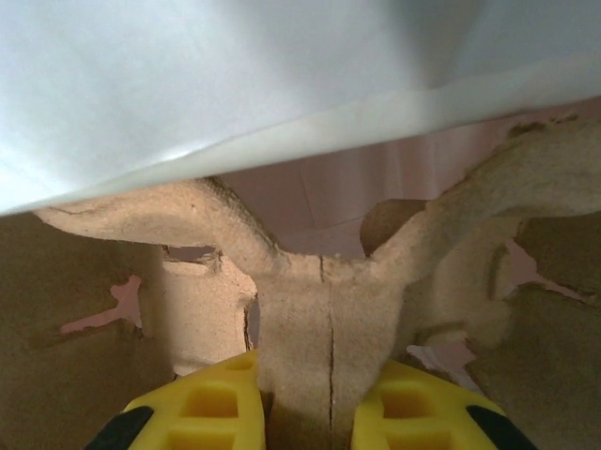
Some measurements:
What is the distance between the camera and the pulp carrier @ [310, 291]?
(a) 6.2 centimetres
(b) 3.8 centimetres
a
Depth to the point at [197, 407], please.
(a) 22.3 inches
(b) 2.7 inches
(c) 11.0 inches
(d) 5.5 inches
b
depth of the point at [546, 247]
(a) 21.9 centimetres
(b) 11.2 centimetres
b
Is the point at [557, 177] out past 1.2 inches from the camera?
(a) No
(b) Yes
b
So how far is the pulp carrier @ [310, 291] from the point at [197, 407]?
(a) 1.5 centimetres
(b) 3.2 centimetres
b
